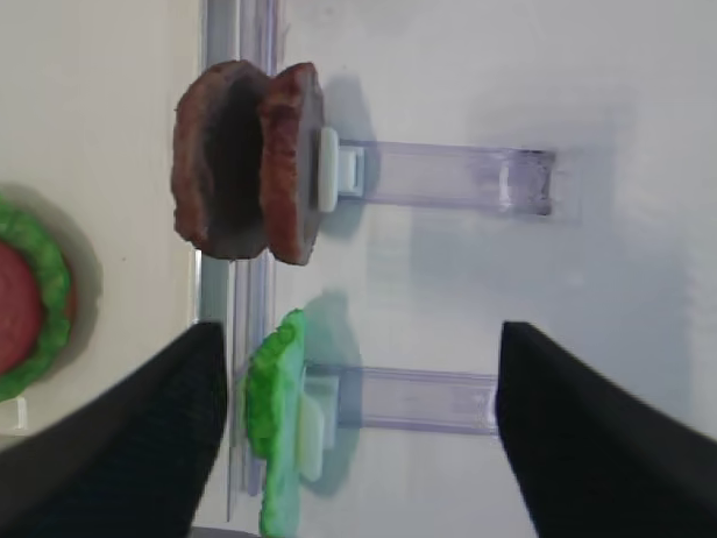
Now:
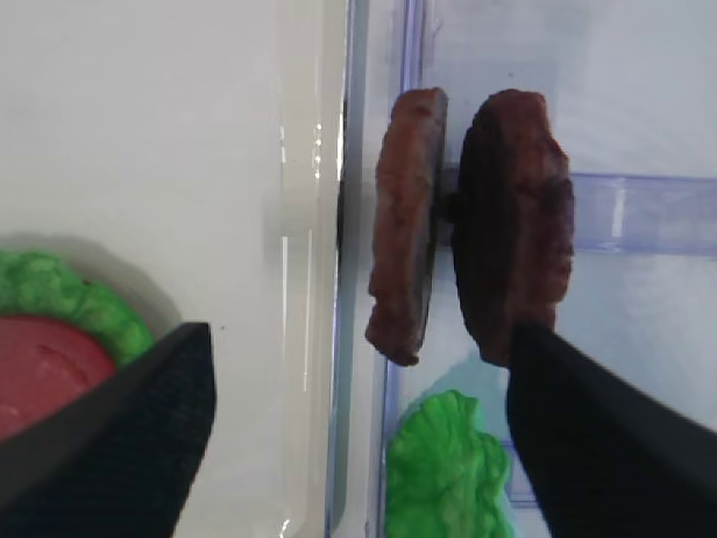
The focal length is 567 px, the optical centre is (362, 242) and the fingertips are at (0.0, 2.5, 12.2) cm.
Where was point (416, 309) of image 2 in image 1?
[200, 200]
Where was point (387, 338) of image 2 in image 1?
[184, 225]
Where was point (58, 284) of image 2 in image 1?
out of view
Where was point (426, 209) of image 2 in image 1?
[199, 128]
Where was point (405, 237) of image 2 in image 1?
[185, 147]
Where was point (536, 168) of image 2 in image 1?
[273, 99]
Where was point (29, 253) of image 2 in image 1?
out of view
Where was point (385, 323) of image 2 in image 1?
[181, 212]
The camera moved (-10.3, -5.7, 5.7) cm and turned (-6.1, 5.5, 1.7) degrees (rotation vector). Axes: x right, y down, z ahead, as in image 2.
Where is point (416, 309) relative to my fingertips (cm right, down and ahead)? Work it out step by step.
Match in image 1: (200, 200)
Lens distortion: small
Without the rotation = (200, 200) rotated by (6.1, -5.5, -1.7) degrees = (134, 142)
Disparity in x = 134 − 416 = -282 px
Pixels from centre = 134 − 362 = -228 px
Depth = (focal length × move right − pixels from centre × move ahead) / disparity = (567 × (-10.3) − (-228) × 5.7) / (-282) = (-5840.1 − (-1299.6)) / (-282) = -4540.5 / (-282) = 16.1 cm
Right of the camera = (x − centre x) × depth / focal length = (416 − 362) × 16.1 / 567 = 1.5 cm
Down from the camera = (y − centre y) × depth / focal length = (309 − 242) × 16.1 / 567 = 1.9 cm
Offset = (right, down, depth) − fingertips = (1.5, 1.9, 16.1) − (0.0, 2.5, 12.2) = (1.5, -0.6, 3.9) cm
Would closing now pinch that exact spot? no
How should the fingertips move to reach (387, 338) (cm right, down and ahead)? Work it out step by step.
Match in image 1: (184, 225)
Lens distortion: small
Without the rotation = (184, 225) rotated by (6.1, -5.5, -1.7) degrees = (119, 169)
Disparity in x = 119 − 387 = -268 px
Pixels from centre = 119 − 362 = -243 px
Depth = (focal length × move right − pixels from centre × move ahead) / disparity = (567 × (-10.3) − (-243) × 5.7) / (-268) = (-5840.1 − (-1385.1)) / (-268) = -4455 / (-268) = 16.6 cm
Right of the camera = (x − centre x) × depth / focal length = (387 − 362) × 16.6 / 567 = 0.7 cm
Down from the camera = (y − centre y) × depth / focal length = (338 − 242) × 16.6 / 567 = 2.8 cm
Offset = (right, down, depth) − fingertips = (0.7, 2.8, 16.6) − (0.0, 2.5, 12.2) = (0.7, 0.3, 4.4) cm
Would closing now pinch that exact spot? no
